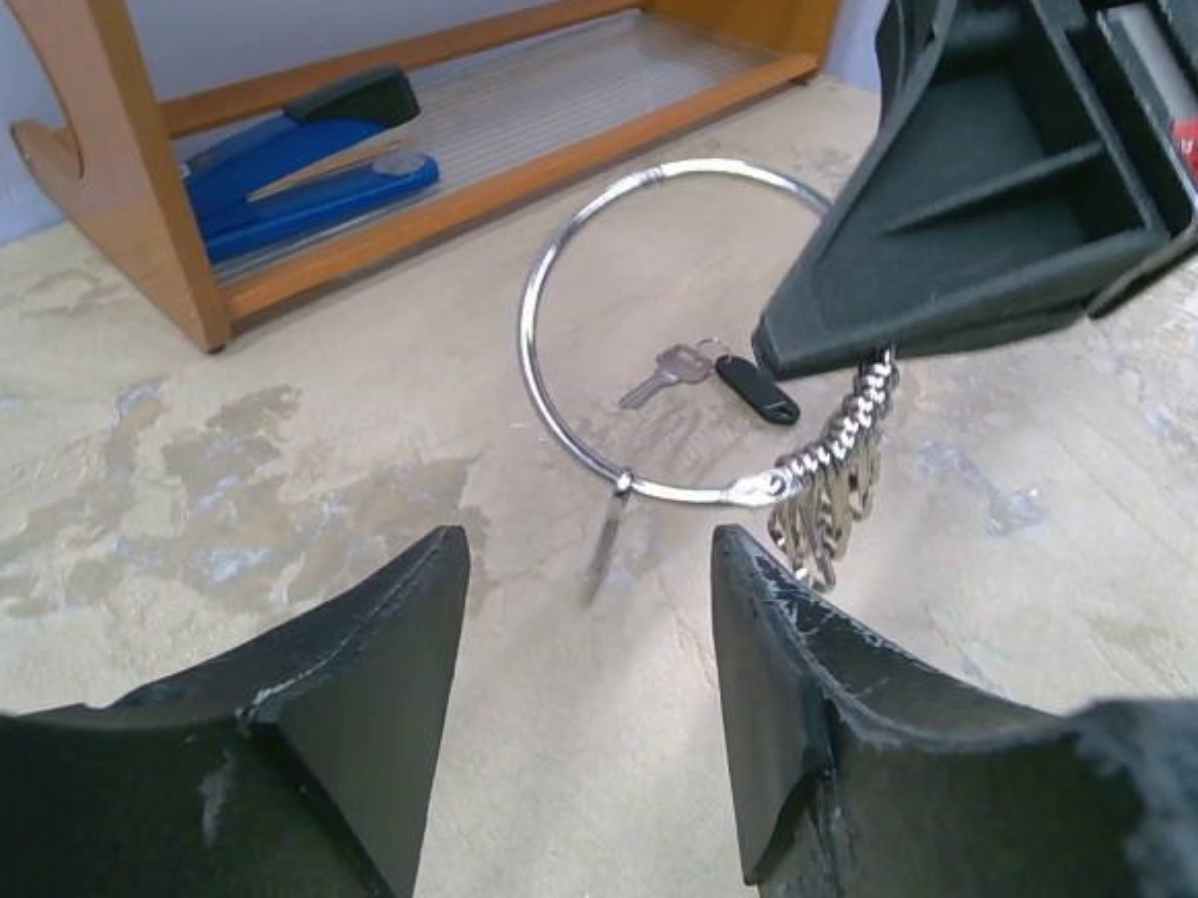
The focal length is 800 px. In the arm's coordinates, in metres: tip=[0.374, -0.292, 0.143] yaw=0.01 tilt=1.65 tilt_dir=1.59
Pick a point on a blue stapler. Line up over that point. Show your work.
Blue stapler: at (367, 104)
Where the gripper would land: (576, 811)
Offset right in the image ≈ -0.122 m
Offset up in the image ≈ 0.310 m
Image right, in the arm's axes = (cos(yaw), sin(yaw)) = (cos(0.01), sin(0.01)) = (1.000, 0.010)
Image up, in the arm's axes = (-sin(yaw), cos(yaw)) = (-0.010, 1.000)
Move = offset right × image right + offset up × image up = -0.122 × (1.000, 0.010) + 0.310 × (-0.010, 1.000) = (-0.125, 0.309) m
Goal = tip + move = (0.374, -0.292) + (-0.125, 0.309) = (0.249, 0.017) m
Distance to move = √((-0.125)² + 0.309²) = 0.333 m
Lined up already (within 0.02 m)? 0.333 ≥ 0.02, so no
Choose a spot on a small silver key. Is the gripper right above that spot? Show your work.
Small silver key: at (684, 363)
Where the gripper would land: (576, 811)
Offset right in the image ≈ 0.042 m
Offset up in the image ≈ 0.201 m
Image right, in the arm's axes = (cos(yaw), sin(yaw)) = (cos(0.01), sin(0.01)) = (1.000, 0.010)
Image up, in the arm's axes = (-sin(yaw), cos(yaw)) = (-0.010, 1.000)
Move = offset right × image right + offset up × image up = 0.042 × (1.000, 0.010) + 0.201 × (-0.010, 1.000) = (0.040, 0.201) m
Goal = tip + move = (0.374, -0.292) + (0.040, 0.201) = (0.414, -0.091) m
Distance to move = √(0.040² + 0.201²) = 0.205 m
Lined up (within 0.02 m)? 0.205 ≥ 0.02, so no
